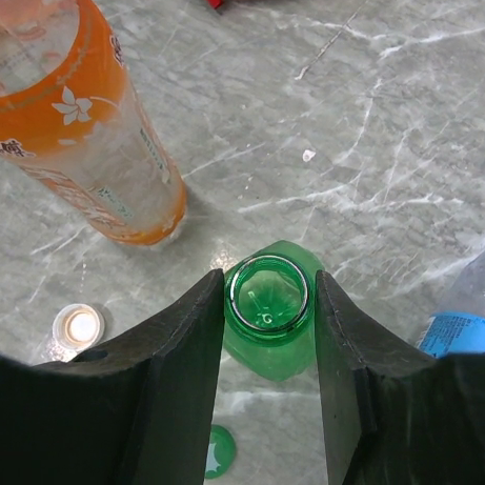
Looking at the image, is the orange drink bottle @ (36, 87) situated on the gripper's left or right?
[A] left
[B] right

A

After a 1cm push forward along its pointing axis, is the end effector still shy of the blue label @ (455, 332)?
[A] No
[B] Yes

B

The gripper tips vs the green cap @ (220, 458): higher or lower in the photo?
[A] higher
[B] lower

A

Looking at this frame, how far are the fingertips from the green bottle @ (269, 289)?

0.6cm

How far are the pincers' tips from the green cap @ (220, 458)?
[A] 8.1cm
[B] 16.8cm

B

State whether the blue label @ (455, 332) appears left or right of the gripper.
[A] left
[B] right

B

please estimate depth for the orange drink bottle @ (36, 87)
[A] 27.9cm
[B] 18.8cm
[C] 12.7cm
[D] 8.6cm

C

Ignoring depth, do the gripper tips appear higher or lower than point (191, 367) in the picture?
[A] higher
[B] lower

A

